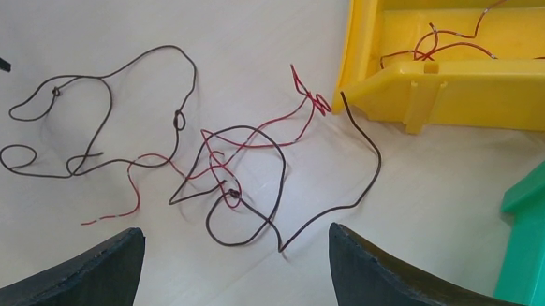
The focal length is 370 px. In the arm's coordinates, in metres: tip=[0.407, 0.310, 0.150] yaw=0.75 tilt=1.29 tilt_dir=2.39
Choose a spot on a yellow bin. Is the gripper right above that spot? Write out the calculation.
Yellow bin: at (462, 88)
Spot straight below the gripper: (284, 281)
Gap right in the image ≈ 0.114 m
Gap up in the image ≈ 0.088 m
Image right, in the arm's axes = (cos(yaw), sin(yaw)) = (cos(0.75), sin(0.75)) = (0.732, 0.682)
Image up, in the arm's axes = (-sin(yaw), cos(yaw)) = (-0.682, 0.732)
Move = gap right × image right + gap up × image up = 0.114 × (0.732, 0.682) + 0.088 × (-0.682, 0.732) = (0.023, 0.142) m
New position = tip + move = (0.407, 0.310) + (0.023, 0.142) = (0.430, 0.452) m
Length of the move = √(0.023² + 0.142²) = 0.144 m
Lined up (within 0.02 m)? 0.144 ≥ 0.02, so no
